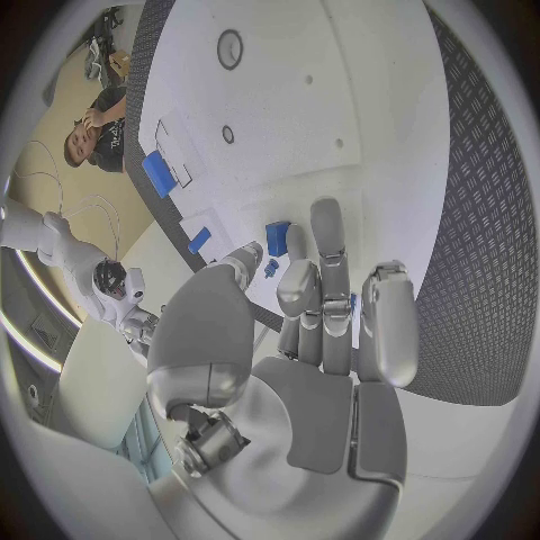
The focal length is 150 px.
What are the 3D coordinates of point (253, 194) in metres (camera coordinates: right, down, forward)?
(-0.018, -0.061, 0.139)

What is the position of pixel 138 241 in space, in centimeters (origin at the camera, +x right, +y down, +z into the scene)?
(-116.5, -22.4, 101.8)

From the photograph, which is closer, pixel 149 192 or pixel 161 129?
pixel 161 129

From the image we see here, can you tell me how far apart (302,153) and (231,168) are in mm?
74

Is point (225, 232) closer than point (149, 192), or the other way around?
point (225, 232)

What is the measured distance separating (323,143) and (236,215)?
127 mm

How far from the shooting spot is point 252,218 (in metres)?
0.162

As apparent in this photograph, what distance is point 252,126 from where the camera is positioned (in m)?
0.087

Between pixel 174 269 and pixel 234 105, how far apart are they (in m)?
1.519

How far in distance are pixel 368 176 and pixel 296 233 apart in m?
0.065

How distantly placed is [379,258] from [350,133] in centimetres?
7.6

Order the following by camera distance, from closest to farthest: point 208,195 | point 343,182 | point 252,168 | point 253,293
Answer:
point 343,182 < point 252,168 < point 208,195 < point 253,293

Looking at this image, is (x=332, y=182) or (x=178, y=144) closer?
(x=332, y=182)

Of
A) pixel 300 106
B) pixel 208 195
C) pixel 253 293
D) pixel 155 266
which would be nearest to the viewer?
pixel 300 106

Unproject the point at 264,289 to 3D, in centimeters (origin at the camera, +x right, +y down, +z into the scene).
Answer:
(-1.5, 2.5, 29.1)

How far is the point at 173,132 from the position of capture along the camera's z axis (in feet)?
0.384

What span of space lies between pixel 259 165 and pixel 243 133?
0.078 feet

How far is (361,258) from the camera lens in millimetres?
112

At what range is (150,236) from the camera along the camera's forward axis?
3.573 ft

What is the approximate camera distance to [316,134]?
7.1cm

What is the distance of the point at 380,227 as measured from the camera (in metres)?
0.087

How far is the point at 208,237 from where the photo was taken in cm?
22.9

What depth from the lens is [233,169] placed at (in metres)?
0.126
